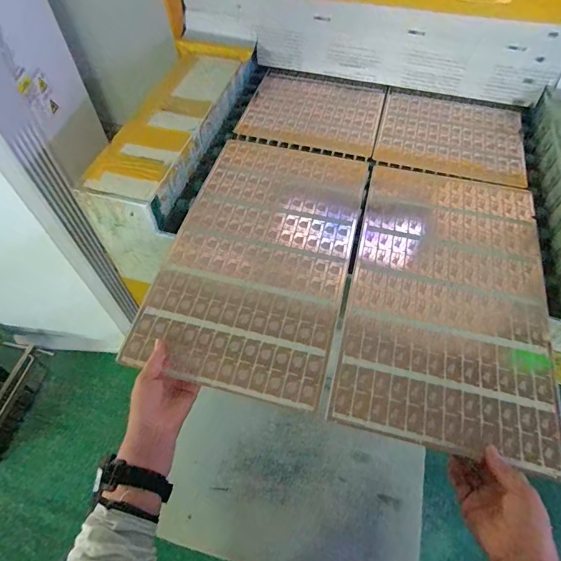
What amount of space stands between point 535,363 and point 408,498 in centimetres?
49.3

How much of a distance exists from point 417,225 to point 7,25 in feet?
2.985

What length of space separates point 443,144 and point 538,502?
69.3cm

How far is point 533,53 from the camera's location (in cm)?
83.0

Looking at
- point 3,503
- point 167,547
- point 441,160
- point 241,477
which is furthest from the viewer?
point 3,503

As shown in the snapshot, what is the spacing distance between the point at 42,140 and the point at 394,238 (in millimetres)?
847

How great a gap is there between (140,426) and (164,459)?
52 millimetres

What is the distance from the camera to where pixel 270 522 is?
870mm

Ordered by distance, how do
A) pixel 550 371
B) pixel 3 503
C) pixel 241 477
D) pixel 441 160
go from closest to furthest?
pixel 550 371, pixel 441 160, pixel 241 477, pixel 3 503

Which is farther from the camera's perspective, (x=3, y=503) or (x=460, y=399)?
(x=3, y=503)

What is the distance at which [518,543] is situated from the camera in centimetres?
40.8

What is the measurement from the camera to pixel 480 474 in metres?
0.484

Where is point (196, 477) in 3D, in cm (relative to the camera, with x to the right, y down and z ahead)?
(-20.1, 46.9, 91.2)

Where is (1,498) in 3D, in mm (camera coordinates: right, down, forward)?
(-983, 767, 1347)

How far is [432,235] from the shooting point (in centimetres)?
69.5

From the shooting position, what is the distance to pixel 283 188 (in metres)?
0.749

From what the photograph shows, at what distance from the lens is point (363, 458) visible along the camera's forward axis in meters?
0.937

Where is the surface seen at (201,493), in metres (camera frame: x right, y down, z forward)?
(-0.184, 0.499, 0.894)

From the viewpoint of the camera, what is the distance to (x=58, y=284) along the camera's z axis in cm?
169.4

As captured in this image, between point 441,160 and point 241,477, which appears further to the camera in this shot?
point 241,477

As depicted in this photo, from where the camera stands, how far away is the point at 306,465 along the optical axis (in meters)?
0.934

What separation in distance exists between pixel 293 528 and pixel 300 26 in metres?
1.180

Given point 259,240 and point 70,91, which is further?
point 70,91
